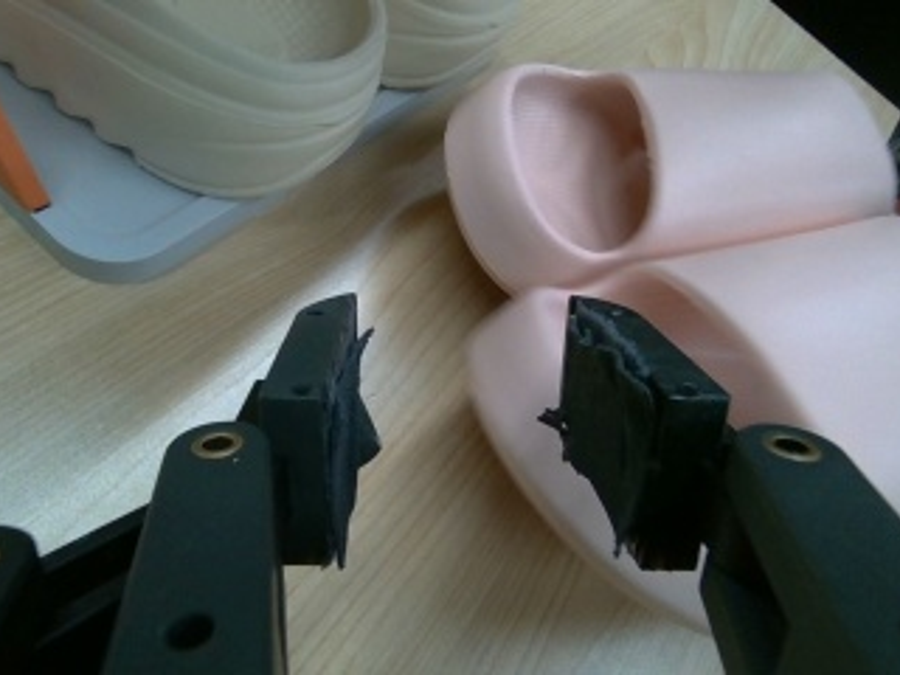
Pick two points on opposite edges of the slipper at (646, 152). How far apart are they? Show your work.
True span ≈ 14.4 cm
Edge pixels: (454, 198), (863, 102)
Span in the image = √((863 - 454)² + (198 - 102)²) = 420 px
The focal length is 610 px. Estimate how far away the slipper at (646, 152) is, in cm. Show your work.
Distance = focal length · true span / span in the image = 610 · 14.4 / 420 = 20.9 cm
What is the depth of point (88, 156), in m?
0.193
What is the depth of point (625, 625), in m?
0.191
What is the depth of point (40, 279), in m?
0.179
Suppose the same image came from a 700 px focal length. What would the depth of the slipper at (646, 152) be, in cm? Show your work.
Distance = focal length · true span / span in the image = 700 · 14.4 / 420 = 24.0 cm
